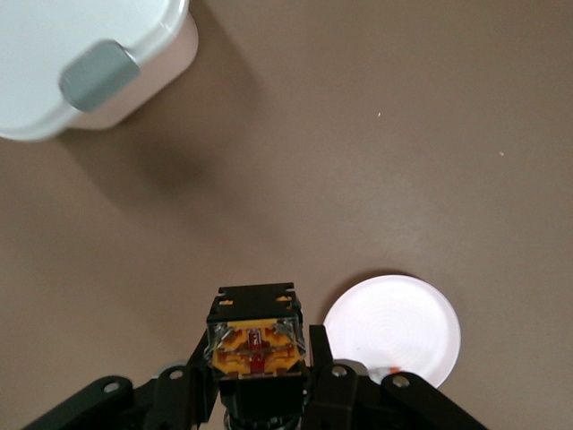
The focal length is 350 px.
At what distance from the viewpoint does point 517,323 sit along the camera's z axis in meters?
0.473

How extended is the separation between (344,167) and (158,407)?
0.393 m

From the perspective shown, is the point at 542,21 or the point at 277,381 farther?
the point at 542,21

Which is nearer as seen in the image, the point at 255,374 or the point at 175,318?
the point at 255,374

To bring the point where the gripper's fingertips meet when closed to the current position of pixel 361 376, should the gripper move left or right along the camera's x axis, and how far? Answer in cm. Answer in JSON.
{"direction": "right", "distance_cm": 3.6}

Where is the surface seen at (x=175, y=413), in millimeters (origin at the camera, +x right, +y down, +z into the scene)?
(-29, 51, 89)

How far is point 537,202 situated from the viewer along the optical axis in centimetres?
45.3

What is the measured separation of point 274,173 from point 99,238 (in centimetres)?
25.5

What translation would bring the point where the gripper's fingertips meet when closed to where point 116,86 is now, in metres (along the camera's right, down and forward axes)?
(-0.141, -0.175, 0.140)

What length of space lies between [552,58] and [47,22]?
0.555 meters

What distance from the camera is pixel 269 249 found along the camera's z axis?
1.534ft

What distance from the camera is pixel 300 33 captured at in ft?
1.426

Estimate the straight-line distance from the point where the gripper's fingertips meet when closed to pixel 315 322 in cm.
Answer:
32.9

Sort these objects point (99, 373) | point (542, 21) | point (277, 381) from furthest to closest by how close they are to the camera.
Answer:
point (99, 373) > point (542, 21) > point (277, 381)

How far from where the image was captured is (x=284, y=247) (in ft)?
1.532

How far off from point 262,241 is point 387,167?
0.627ft

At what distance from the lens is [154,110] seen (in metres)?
0.449

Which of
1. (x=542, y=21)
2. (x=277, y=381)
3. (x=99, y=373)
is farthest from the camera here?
(x=99, y=373)

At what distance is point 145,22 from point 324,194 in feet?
0.897

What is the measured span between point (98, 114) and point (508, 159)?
49.8 cm

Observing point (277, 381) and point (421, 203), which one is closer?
point (277, 381)

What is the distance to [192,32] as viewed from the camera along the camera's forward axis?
1.305 feet

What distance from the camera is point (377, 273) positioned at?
469 mm

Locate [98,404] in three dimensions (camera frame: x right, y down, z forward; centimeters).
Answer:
(-5.5, 5.4, 9.9)

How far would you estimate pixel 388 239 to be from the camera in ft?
1.519

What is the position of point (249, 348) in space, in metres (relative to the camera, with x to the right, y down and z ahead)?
(-0.013, 0.045, 0.119)

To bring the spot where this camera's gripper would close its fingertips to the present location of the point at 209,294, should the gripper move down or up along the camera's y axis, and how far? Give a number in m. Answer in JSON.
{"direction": "down", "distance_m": 0.047}
